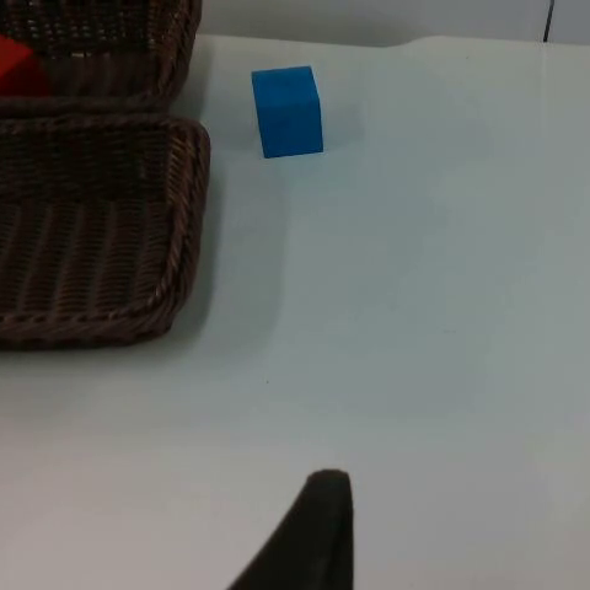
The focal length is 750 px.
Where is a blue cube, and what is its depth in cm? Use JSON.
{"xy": [287, 113], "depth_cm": 58.0}
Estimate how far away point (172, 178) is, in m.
0.545
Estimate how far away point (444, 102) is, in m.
0.665
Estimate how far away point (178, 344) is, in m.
0.485
